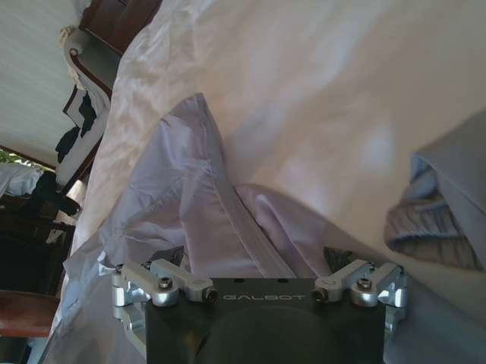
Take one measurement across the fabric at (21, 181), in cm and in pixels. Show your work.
True size ~ 34.3 cm
Opposite edges: (21, 164), (21, 196)
Size in the image = 196 - 164 = 32 px
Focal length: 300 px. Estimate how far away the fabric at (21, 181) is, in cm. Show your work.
Depth = focal length * true size / size in the image = 300 * 34.3 / 32 = 321.6 cm
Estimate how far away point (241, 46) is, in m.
0.459
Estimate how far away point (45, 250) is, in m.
3.269
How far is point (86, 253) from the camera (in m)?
0.454
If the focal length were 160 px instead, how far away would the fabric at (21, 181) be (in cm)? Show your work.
Depth = focal length * true size / size in the image = 160 * 34.3 / 32 = 171.5 cm
